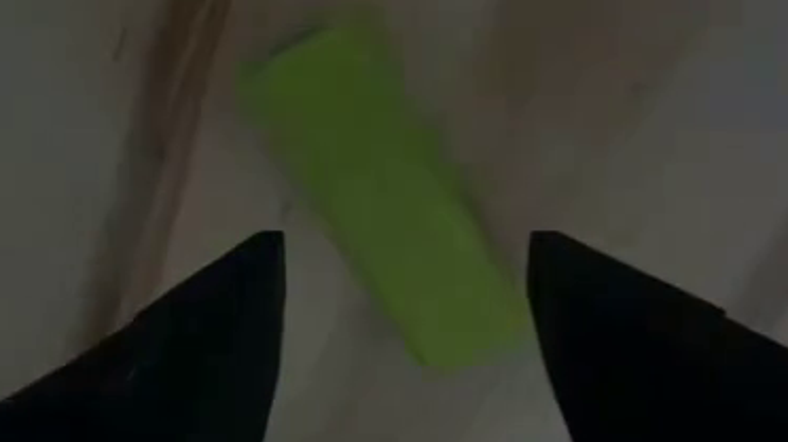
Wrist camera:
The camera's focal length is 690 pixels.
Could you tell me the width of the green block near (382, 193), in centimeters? About 2.8cm.
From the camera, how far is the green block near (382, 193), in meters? About 0.132m from the camera.
